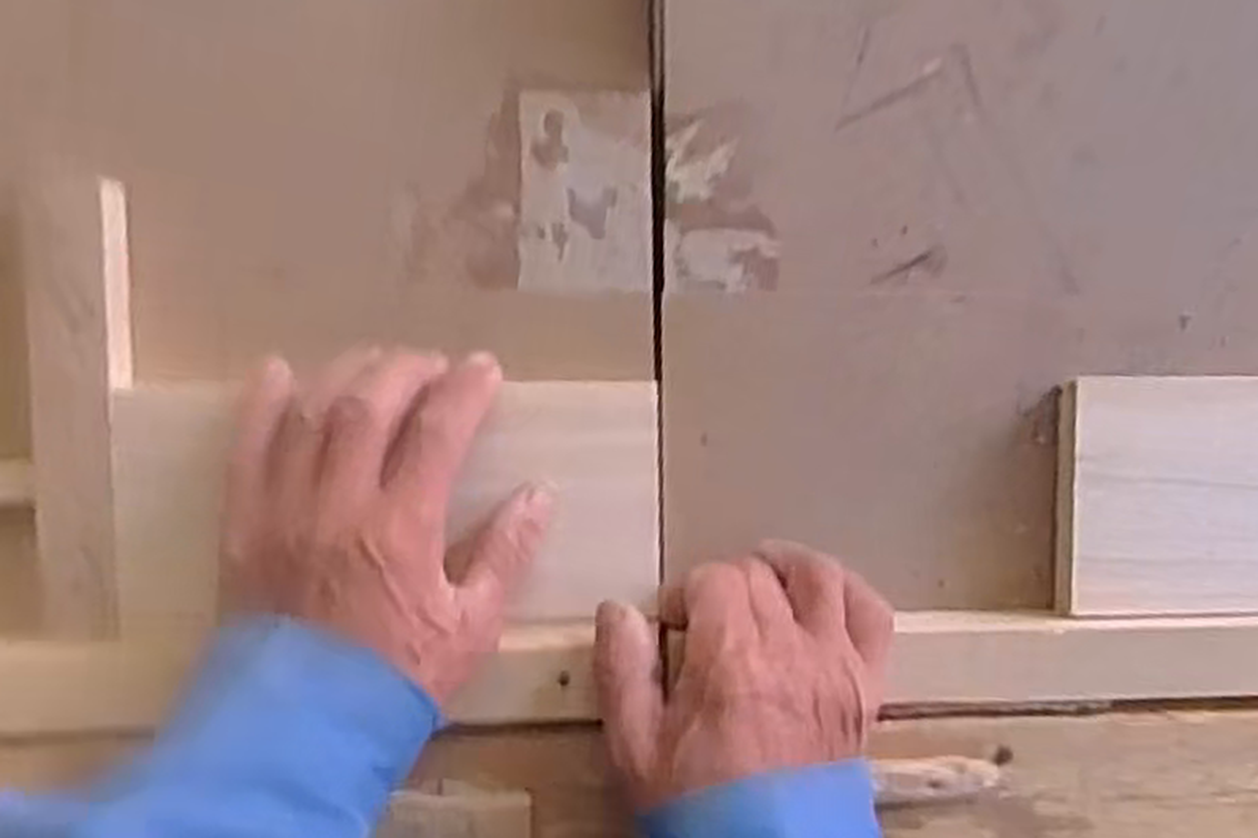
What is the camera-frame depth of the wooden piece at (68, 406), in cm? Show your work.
Edges: (71, 172), (95, 638)
True size parallel to the image plane ~ 19.0 cm
Size in pixels = sqrt((95 - 71)**2 + (638 - 172)**2) = 467 px
Focal length ~ 1150 px
Distance = focal length * true size / size in pixels = 1150 * 19.0 / 467 = 46.8 cm
